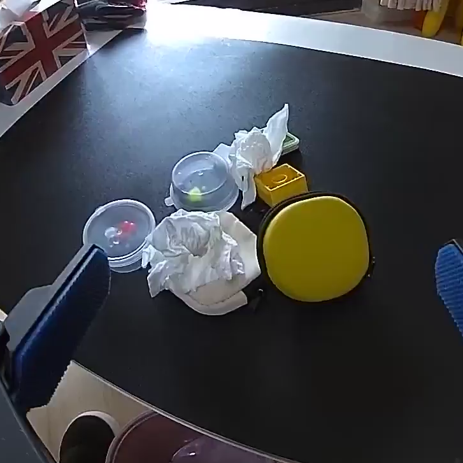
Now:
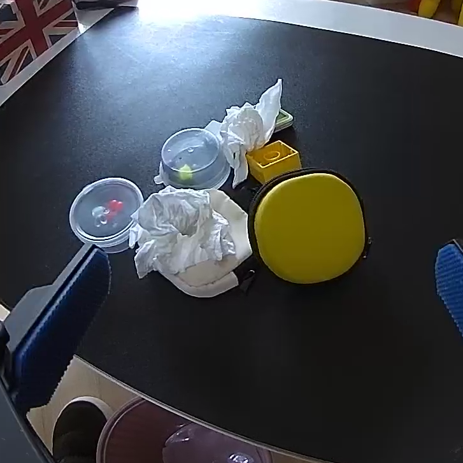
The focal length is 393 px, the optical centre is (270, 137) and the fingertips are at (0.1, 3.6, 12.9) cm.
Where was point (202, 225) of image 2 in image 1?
[212, 247]
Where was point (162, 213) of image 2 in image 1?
[175, 236]
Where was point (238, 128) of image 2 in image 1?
[246, 152]
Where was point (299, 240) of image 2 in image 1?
[306, 260]
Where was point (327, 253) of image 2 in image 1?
[333, 272]
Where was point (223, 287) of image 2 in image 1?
[232, 305]
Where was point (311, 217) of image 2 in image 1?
[317, 239]
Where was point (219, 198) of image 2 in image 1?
[228, 220]
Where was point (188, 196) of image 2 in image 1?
[200, 219]
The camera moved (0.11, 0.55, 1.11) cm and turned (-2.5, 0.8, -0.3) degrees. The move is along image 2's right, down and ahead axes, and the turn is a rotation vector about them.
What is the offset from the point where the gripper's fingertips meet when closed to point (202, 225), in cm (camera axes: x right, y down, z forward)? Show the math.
Match in image 1: (212, 247)
Lens distortion: small
Without the rotation = (212, 247) rotated by (2.5, -0.8, 0.3) degrees = (207, 229)
Shift in x = 207 - 202 = 5 px, too small to triangulate
Depth ≈ 24.5 cm
Right of the camera ≈ -4.4 cm
Down from the camera ≈ 5.7 cm
Offset = (right, down, depth) - fingertips = (-4.4, 5.7, 24.5) - (0.1, 3.6, 12.9) = (-4.5, 2.1, 11.6) cm
Between the fingers? no
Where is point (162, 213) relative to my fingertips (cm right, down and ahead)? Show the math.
Match in image 1: (175, 236)
Lens distortion: small
Without the rotation = (175, 236) rotated by (2.5, -0.8, 0.3) degrees = (170, 218)
Shift in x = 170 - 162 = 8 px, too small to triangulate
Depth ≈ 21.5 cm
Right of the camera ≈ -6.1 cm
Down from the camera ≈ 4.3 cm
Offset = (right, down, depth) - fingertips = (-6.1, 4.3, 21.5) - (0.1, 3.6, 12.9) = (-6.2, 0.7, 8.6) cm
Between the fingers? no
